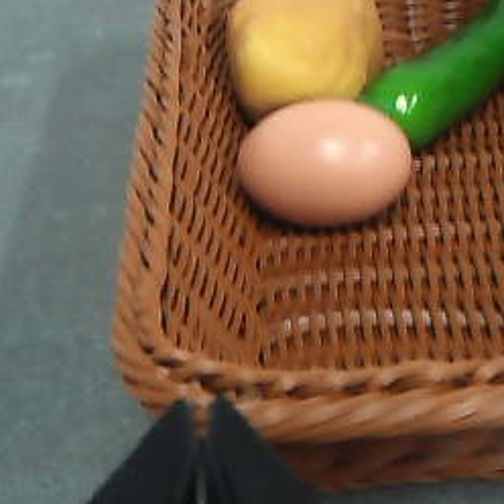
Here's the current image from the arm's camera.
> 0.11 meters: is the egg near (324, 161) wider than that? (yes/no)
No.
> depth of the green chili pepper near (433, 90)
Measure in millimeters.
~347 millimeters.
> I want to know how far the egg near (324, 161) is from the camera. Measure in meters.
~0.304 meters.
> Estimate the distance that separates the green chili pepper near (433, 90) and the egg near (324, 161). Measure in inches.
~2.8 inches.
